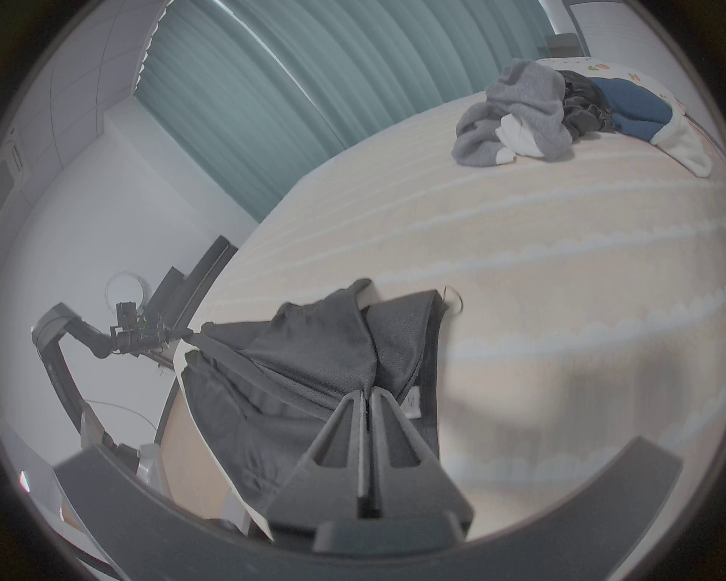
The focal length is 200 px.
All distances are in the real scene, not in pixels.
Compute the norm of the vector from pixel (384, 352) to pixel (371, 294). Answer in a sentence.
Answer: The straight-line distance between pixel (384, 352) and pixel (371, 294) is 80 mm.
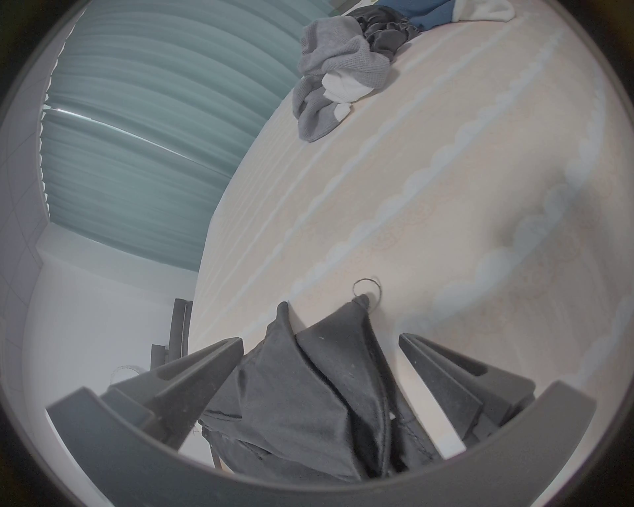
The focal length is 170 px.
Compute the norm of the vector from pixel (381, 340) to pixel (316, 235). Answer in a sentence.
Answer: The straight-line distance between pixel (381, 340) and pixel (316, 235) is 118 mm.
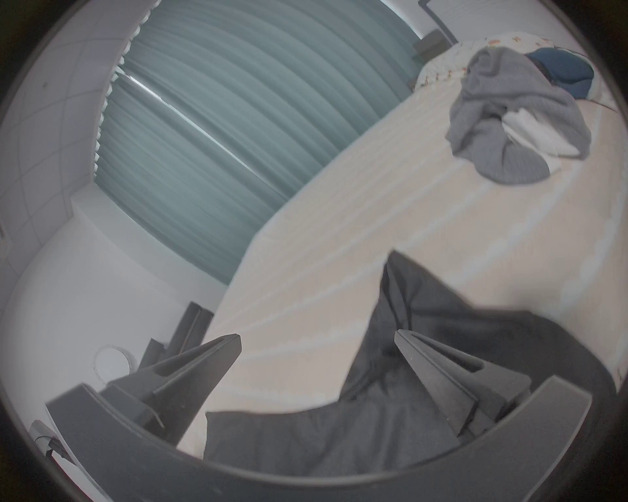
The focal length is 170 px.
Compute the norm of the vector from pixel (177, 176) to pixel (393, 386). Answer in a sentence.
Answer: The straight-line distance between pixel (177, 176) and pixel (393, 386) is 1986 mm.
